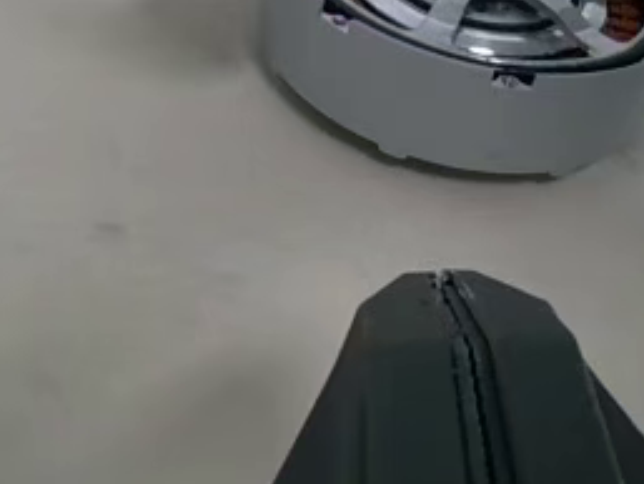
From where the picture was taken, pixel <76, 362> is about 157 millimeters away.
Of pixel <261, 289> and pixel <101, 407>, the more remote from the camera is pixel <261, 289>.
Along the camera's viewing axis, pixel <111, 352> is 159 millimeters out.
Looking at pixel <464, 116> and pixel <58, 314>, the one further back is pixel <464, 116>.
